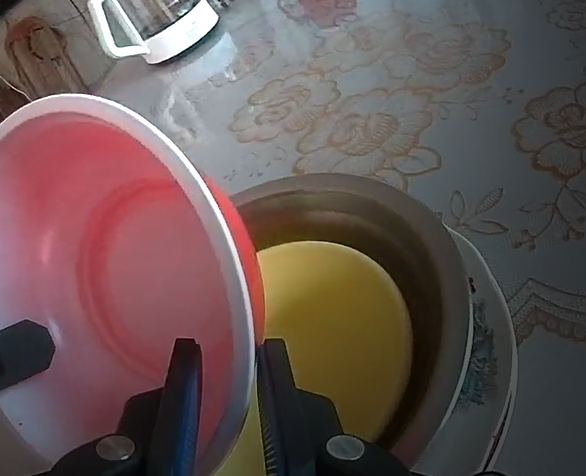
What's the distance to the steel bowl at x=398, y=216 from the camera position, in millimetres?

approx. 189 mm

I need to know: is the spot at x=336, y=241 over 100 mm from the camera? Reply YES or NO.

YES

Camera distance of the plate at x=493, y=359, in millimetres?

approx. 164 mm

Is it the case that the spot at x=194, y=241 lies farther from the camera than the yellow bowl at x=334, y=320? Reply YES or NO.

NO

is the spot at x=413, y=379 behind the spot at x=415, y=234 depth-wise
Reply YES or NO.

NO

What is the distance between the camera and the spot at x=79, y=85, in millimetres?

approx. 2135 mm

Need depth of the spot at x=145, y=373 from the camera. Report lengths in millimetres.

approx. 156 mm

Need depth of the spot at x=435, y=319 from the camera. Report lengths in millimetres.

approx. 158 mm

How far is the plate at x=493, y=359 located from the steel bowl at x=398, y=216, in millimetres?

approx. 66 mm

